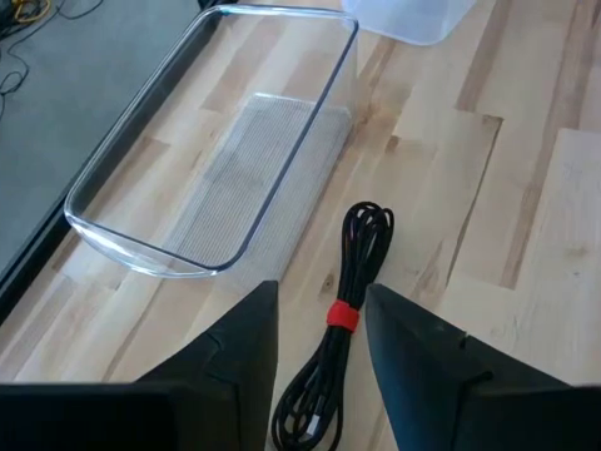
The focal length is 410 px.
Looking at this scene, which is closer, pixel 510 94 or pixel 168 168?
pixel 510 94

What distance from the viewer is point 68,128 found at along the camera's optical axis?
5.989 feet

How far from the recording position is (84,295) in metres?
0.369

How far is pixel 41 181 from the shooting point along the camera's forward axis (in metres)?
1.705

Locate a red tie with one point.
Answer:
[343, 316]

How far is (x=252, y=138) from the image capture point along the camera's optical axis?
0.416m

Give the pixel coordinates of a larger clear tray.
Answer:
[220,164]

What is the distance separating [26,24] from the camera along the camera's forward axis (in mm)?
2373

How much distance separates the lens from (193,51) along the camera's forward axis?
0.497 m

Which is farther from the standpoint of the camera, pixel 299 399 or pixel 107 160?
pixel 107 160

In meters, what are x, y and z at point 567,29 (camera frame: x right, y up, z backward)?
(0.254, 0.187, -0.393)

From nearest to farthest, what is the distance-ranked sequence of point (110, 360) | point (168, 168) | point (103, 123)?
point (110, 360)
point (168, 168)
point (103, 123)

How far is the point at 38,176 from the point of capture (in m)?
1.723

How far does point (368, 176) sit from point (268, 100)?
14.9 cm

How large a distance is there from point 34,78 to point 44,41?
0.988ft

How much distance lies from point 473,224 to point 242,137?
238mm

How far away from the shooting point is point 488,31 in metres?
0.414

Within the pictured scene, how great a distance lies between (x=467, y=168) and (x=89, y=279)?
357 millimetres

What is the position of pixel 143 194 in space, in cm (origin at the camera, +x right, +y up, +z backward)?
(-16.2, 3.2, -41.2)
